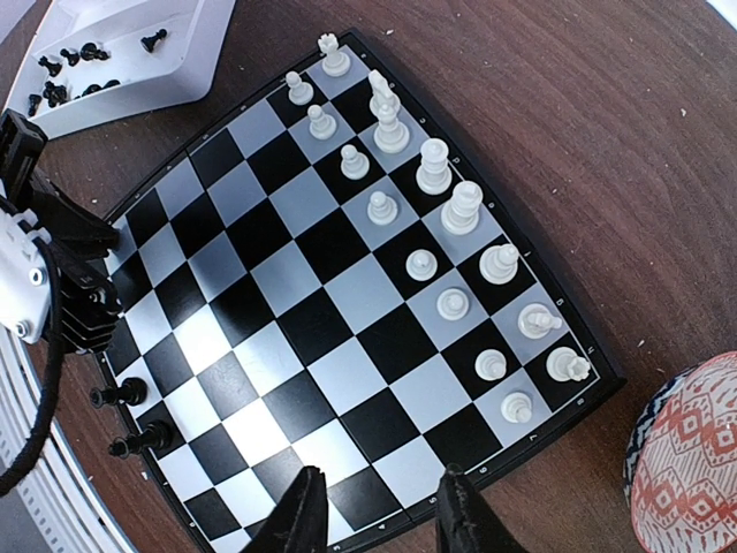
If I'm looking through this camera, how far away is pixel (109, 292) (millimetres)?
131 mm
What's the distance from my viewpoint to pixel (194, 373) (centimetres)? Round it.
21 cm
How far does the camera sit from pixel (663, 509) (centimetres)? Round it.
12 cm
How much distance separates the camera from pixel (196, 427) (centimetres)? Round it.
21 cm
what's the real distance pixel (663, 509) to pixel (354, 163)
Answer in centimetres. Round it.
23 cm
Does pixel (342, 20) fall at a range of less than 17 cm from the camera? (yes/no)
no
